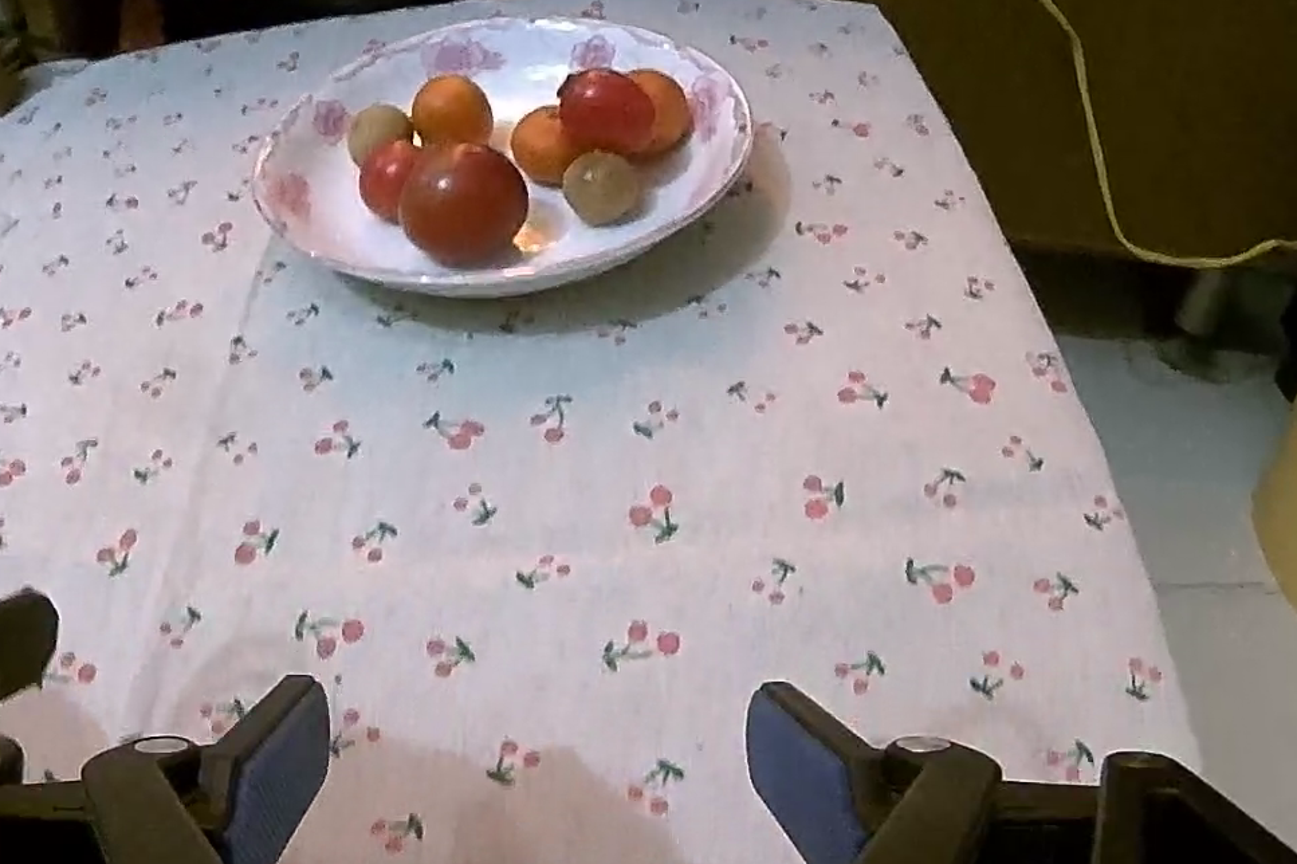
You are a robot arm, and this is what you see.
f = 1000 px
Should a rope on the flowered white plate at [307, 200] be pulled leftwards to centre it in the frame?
no

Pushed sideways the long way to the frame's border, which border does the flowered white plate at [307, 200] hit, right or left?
right

